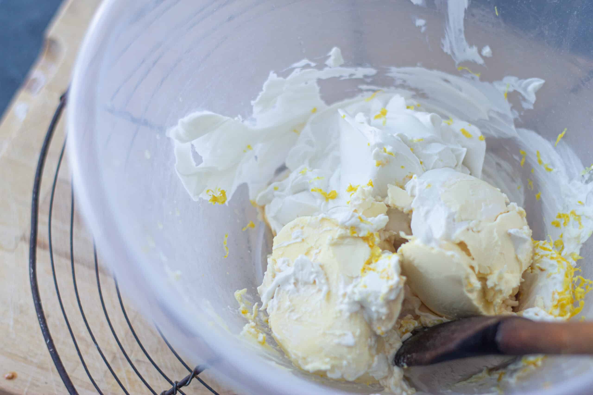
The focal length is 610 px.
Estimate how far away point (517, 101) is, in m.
0.315
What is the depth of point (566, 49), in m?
0.290
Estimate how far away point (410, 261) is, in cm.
25.3
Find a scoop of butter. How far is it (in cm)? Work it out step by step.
Pixel: (332, 297)
Endpoints: (309, 216), (354, 379)
Span in the image = √((354 - 309)² + (379 - 216)²) = 169 px
Real span ≈ 7.0 cm
Depth = focal length · real span / span in the image = 610 · 7.0 / 169 = 25.3 cm
